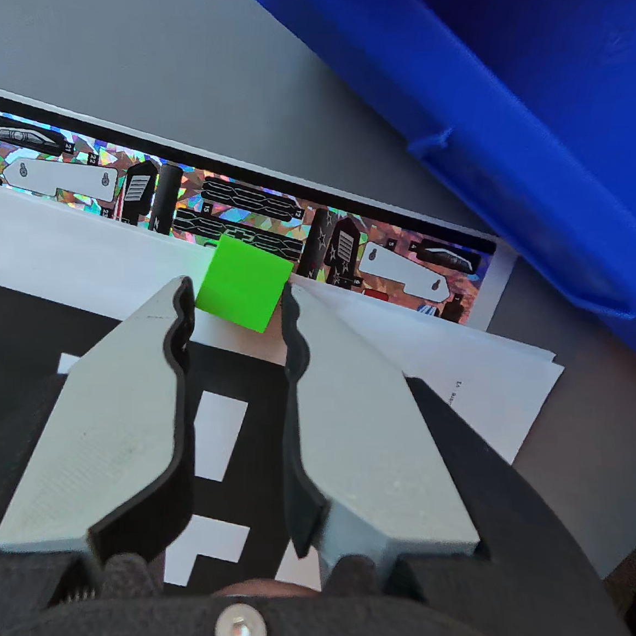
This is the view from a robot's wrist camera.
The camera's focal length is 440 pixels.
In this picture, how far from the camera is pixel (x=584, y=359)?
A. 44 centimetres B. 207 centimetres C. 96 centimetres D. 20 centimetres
D. 20 centimetres
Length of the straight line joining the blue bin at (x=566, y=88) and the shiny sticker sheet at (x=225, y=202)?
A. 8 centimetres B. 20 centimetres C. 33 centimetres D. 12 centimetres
D. 12 centimetres
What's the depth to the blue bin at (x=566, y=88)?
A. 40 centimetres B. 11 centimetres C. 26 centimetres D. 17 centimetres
D. 17 centimetres
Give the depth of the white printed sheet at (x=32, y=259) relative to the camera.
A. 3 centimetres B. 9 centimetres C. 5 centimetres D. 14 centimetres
D. 14 centimetres
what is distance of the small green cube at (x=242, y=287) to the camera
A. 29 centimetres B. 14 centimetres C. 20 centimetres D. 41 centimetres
B. 14 centimetres
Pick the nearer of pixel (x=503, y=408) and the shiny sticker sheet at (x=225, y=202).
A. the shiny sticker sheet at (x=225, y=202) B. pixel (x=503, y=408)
A. the shiny sticker sheet at (x=225, y=202)
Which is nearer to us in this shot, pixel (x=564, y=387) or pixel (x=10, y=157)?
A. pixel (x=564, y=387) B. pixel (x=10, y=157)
B. pixel (x=10, y=157)
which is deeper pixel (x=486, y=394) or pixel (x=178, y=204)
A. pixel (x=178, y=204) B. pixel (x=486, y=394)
B. pixel (x=486, y=394)
